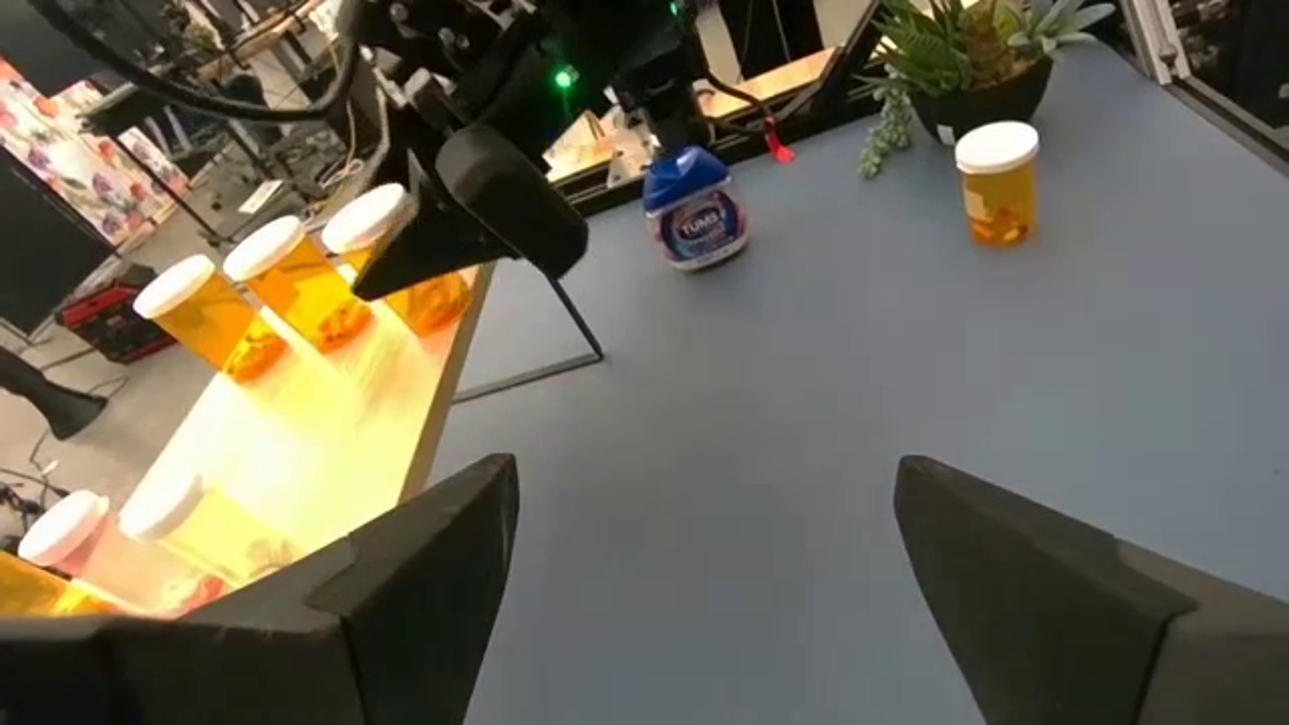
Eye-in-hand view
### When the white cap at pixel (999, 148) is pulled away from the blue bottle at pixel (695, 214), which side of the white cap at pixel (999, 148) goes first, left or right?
Right.

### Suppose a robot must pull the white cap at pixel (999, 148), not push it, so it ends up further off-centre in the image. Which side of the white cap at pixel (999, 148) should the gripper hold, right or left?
Right.

